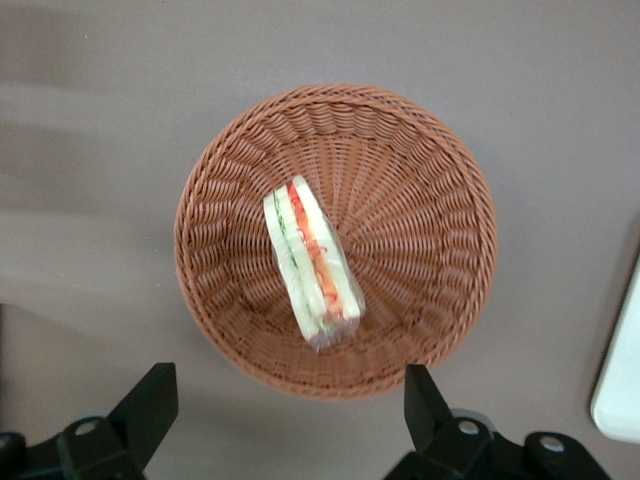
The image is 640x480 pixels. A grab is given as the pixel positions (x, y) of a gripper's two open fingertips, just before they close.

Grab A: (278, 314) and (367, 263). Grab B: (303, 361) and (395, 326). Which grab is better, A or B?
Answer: A

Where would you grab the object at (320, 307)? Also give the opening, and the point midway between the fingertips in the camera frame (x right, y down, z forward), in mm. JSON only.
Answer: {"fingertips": [[269, 301], [372, 268]], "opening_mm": 88, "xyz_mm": [-2, 32, 312]}

